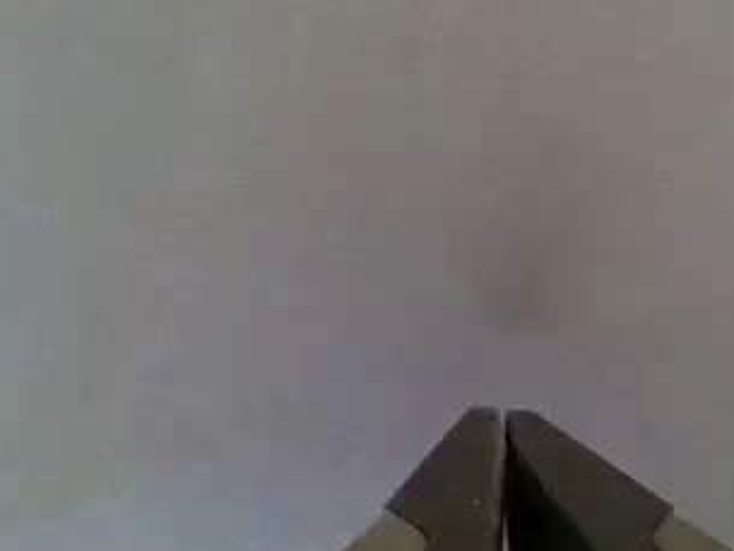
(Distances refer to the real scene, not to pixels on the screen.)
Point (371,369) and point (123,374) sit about 38 mm from each other.
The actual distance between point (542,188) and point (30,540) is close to 97 mm.
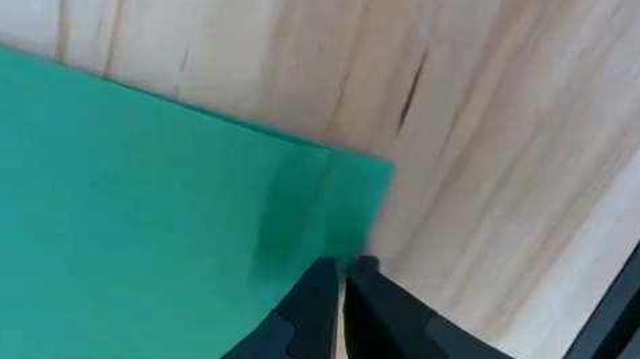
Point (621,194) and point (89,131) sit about 133 mm from each other.
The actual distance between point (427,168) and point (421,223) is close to 15 mm.
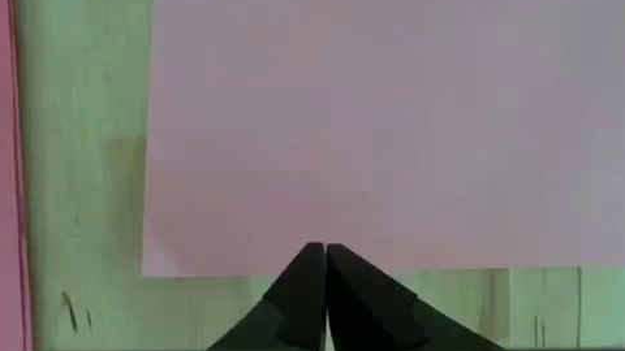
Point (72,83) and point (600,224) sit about 252 mm from each other.
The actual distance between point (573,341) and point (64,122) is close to 259 mm.
